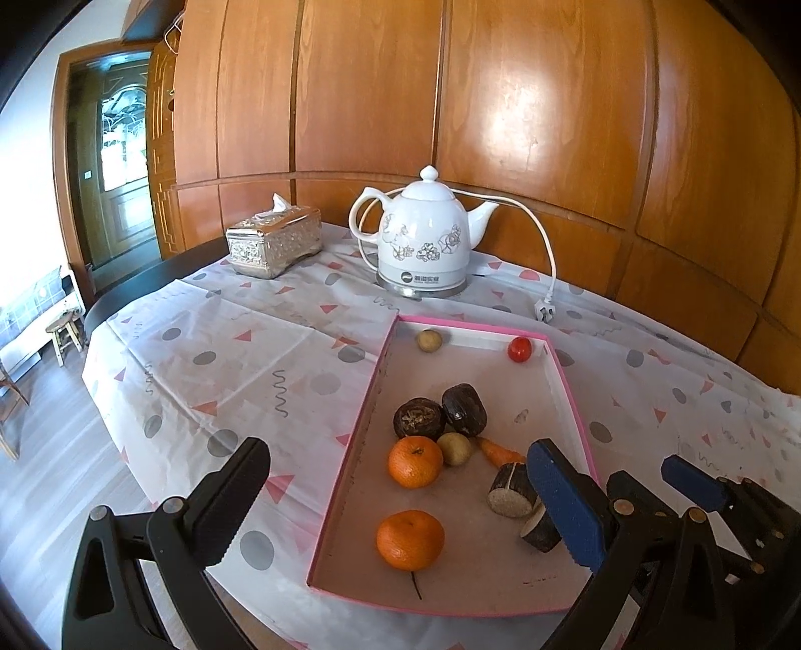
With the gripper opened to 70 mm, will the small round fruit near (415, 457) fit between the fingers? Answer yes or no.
yes

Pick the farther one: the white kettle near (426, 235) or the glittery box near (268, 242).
the glittery box

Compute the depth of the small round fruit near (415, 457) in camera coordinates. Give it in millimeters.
195 mm

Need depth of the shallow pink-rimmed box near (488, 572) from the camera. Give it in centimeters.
15.5 cm

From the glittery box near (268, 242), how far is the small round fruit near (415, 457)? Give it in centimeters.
44.2 cm

